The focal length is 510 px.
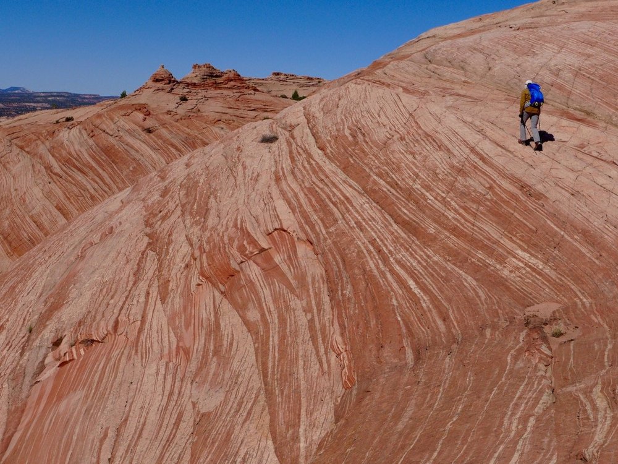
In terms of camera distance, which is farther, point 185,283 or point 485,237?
point 185,283

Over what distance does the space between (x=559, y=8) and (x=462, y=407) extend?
60.4 ft

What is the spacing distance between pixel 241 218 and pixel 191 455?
700 cm

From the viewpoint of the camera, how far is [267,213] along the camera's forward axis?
51.8ft

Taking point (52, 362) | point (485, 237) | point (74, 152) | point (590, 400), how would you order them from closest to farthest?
point (590, 400) → point (485, 237) → point (52, 362) → point (74, 152)

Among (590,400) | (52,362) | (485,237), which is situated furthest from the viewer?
(52,362)

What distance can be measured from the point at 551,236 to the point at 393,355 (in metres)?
4.84

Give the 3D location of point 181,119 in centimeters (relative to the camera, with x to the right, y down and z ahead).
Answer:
(-918, -806, 3631)

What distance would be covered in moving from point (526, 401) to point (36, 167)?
33.7m

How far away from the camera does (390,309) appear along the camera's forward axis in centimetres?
1275

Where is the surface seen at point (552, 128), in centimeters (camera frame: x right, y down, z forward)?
(720, -306, 1491)

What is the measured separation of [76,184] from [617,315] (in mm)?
30962

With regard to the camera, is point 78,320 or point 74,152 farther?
point 74,152

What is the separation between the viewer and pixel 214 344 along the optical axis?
14469 millimetres

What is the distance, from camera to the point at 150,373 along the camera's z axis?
47.6 feet

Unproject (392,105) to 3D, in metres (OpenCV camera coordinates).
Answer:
(2.80, -4.23, 16.91)

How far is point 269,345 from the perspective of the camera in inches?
547

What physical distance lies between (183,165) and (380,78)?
8.86 meters

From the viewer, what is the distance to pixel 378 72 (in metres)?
19.8

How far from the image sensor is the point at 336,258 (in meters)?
14.2

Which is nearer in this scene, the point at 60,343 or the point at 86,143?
the point at 60,343

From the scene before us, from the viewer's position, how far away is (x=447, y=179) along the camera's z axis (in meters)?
14.2

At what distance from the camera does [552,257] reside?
12.1m
